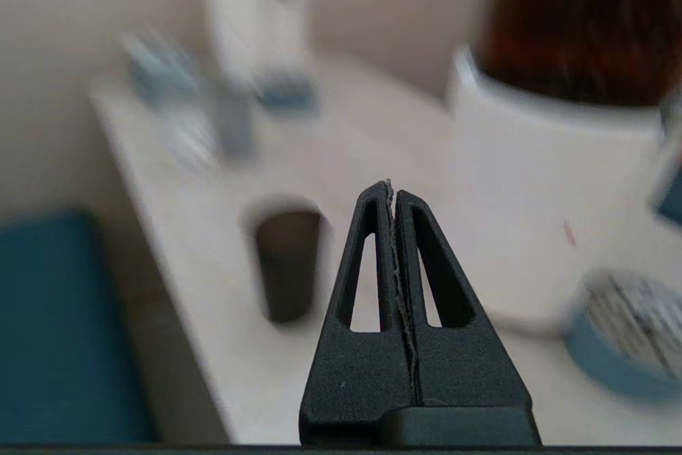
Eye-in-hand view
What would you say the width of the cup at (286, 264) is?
55 mm, roughly.
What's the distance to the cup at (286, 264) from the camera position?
I'd estimate 409 mm.
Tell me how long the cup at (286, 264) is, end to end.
Maybe 119 mm.
